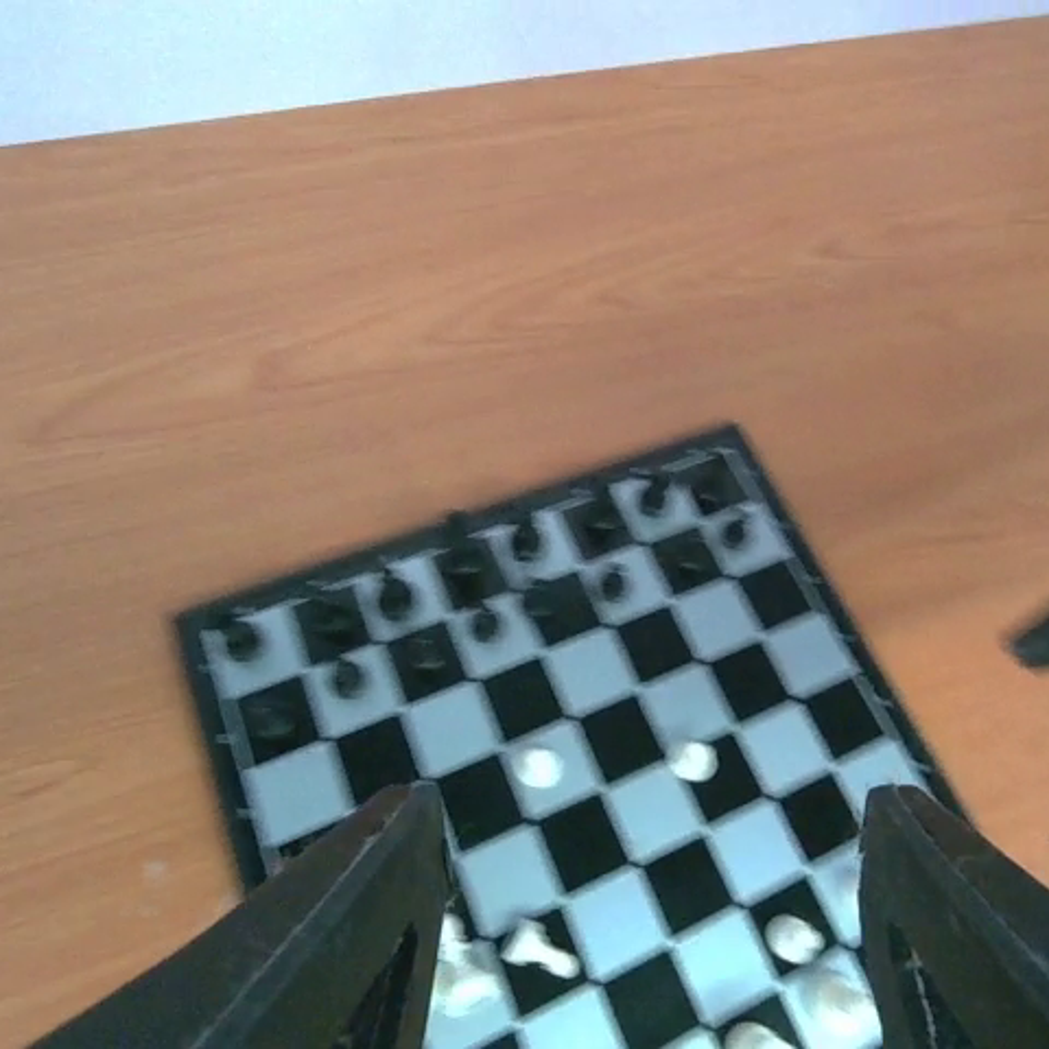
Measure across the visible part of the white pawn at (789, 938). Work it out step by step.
Real size ≈ 2.1 cm
Opposite edges: (767, 927), (818, 952)
Size in the image = √((818 − 767)² + (952 − 927)²) = 57 px
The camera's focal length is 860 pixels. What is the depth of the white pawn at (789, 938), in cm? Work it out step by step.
Distance from the camera = focal length × real size ÷ size in the image = 860 × 2.1 ÷ 57 = 31.7 cm
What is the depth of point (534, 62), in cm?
56.5
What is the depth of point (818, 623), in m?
0.398
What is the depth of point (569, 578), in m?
0.392
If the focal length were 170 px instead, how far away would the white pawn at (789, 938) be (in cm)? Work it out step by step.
Distance from the camera = focal length × real size ÷ size in the image = 170 × 2.1 ÷ 57 = 6.3 cm
